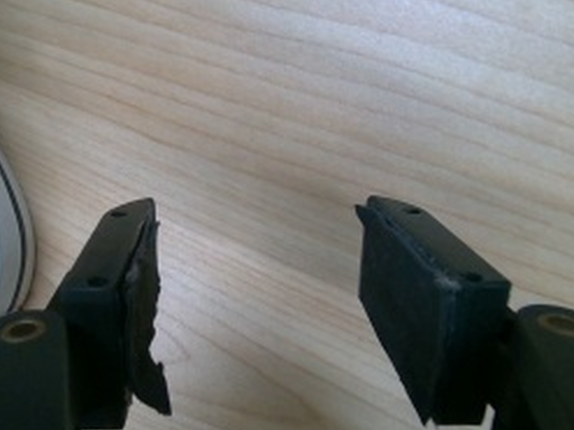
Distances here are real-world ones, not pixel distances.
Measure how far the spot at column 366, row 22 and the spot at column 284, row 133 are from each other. 37 mm
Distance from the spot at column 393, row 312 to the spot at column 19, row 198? 106 mm
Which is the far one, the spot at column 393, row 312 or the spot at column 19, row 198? The spot at column 19, row 198
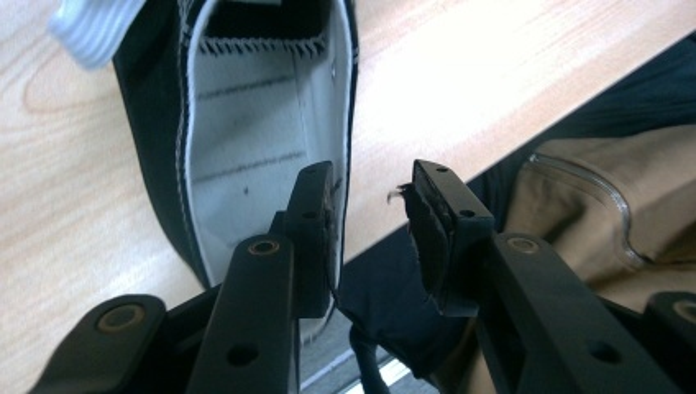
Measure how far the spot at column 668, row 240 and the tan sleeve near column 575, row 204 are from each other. 79 mm
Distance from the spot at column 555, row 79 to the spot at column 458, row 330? 234 mm
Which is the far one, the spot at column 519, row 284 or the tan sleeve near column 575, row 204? The tan sleeve near column 575, row 204
